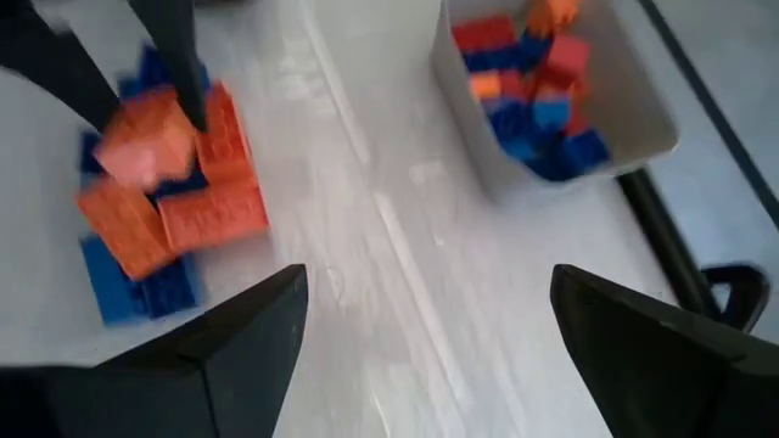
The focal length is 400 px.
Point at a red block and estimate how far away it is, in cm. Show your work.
Position in the image: (564, 68)
Edges: (549, 54), (585, 69)
Apparent span = sqrt((585 - 549)^2 + (69 - 54)^2) = 39 px
True span ≈ 3.2 cm
Distance = focal length * true span / apparent span = 400 * 3.2 / 39 = 32.8 cm
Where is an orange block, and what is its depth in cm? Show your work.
Position in the image: (115, 206)
Edges: (96, 182), (159, 267)
Apparent span = sqrt((159 - 96)^2 + (267 - 182)^2) = 106 px
True span ≈ 6.7 cm
Distance = focal length * true span / apparent span = 400 * 6.7 / 106 = 25.3 cm
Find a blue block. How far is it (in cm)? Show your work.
Position in the image: (117, 304)
Edges: (97, 236), (123, 320)
Apparent span = sqrt((123 - 97)^2 + (320 - 236)^2) = 88 px
True span ≈ 5.9 cm
Distance = focal length * true span / apparent span = 400 * 5.9 / 88 = 26.8 cm
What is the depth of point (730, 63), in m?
1.348
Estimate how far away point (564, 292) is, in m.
0.100
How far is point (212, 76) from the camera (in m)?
0.352
